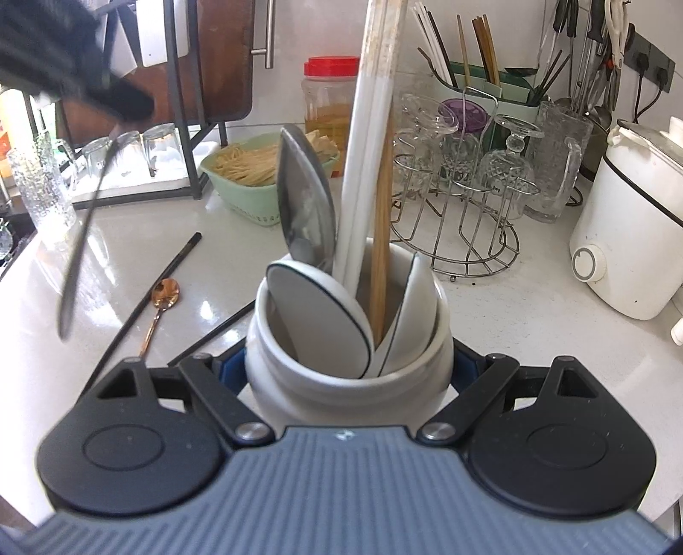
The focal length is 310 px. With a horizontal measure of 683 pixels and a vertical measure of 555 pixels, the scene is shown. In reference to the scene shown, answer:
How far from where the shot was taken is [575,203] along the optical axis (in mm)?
417

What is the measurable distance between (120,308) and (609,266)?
495 millimetres

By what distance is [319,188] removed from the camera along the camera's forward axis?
0.087 metres

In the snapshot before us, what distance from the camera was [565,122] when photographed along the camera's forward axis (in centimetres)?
28.1

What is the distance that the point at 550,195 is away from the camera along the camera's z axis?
0.307 metres

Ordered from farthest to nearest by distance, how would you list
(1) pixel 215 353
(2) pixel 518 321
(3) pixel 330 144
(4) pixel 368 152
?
1. (3) pixel 330 144
2. (2) pixel 518 321
3. (1) pixel 215 353
4. (4) pixel 368 152

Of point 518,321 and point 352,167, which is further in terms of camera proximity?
point 518,321

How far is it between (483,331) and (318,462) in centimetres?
23.4

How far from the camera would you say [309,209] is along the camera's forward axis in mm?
90

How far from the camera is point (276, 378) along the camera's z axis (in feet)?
0.286

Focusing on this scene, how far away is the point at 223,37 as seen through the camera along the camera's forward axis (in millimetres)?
336

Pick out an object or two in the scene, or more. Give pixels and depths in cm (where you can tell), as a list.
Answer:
- rose-gold spoon [164, 295]: 25.1 cm
- green utensil caddy [487, 90]
- white ceramic jar [342, 384]
- white cooker [632, 239]
- wire rack [461, 205]
- metal spoon [305, 205]: 9.0 cm

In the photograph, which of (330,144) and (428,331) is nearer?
(428,331)

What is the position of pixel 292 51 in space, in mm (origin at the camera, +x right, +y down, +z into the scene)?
(-79, -327, 400)

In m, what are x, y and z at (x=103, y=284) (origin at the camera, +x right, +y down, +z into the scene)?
(-0.259, 0.023, 0.266)

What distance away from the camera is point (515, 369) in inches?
3.03

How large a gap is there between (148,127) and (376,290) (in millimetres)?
484
